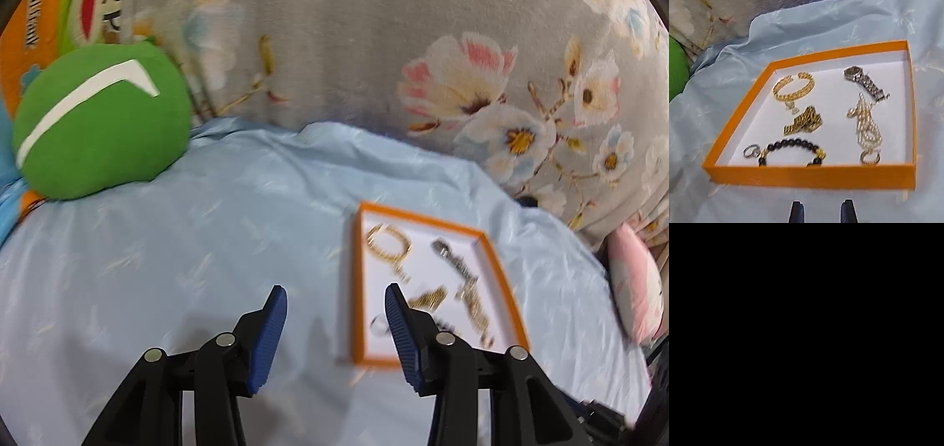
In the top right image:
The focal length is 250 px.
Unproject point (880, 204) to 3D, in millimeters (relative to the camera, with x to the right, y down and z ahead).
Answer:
(56, 70, 178)

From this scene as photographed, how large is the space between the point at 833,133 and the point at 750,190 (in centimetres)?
10.2

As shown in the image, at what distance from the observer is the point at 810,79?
36.0 centimetres

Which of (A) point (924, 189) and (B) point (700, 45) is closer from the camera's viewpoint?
(A) point (924, 189)

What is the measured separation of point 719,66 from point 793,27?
0.184 meters

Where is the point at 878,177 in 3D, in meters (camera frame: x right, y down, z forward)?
(0.053, 0.048, 0.178)

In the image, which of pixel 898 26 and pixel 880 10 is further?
pixel 880 10

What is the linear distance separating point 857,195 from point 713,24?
20.61 inches

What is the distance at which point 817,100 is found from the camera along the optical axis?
1.045 feet

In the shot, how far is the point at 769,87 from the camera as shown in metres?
0.375

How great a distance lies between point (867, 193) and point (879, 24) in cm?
27.6

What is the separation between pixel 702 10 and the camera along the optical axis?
52.1cm

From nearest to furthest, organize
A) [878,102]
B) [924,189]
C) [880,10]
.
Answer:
[924,189] → [878,102] → [880,10]

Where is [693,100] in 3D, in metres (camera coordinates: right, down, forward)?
(-0.212, -0.026, 0.445)

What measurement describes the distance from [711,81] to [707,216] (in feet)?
1.048

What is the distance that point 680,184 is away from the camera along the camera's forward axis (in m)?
0.280

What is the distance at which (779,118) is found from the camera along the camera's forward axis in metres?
0.316

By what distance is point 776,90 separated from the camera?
36.3 centimetres

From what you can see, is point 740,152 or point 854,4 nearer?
point 740,152

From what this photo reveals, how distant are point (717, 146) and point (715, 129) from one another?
3.37 inches

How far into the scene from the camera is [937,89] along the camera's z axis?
0.822 ft

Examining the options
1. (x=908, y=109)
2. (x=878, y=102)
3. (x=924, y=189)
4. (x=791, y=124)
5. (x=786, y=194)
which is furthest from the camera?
(x=791, y=124)

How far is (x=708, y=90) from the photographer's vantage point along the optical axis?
1.493ft
